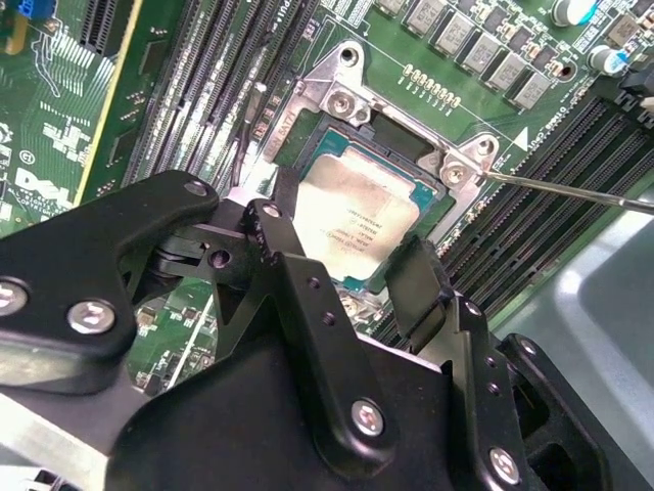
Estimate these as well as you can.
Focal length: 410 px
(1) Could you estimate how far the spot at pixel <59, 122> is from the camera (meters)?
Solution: Roughly 0.14 m
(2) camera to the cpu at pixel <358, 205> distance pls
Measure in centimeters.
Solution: Roughly 15 cm
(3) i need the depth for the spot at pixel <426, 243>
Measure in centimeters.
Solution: Roughly 15 cm
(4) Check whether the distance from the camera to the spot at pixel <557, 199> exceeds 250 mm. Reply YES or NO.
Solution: NO
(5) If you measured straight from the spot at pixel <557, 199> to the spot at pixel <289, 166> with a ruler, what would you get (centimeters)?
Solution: Roughly 10 cm
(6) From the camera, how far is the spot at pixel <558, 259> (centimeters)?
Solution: Roughly 17 cm
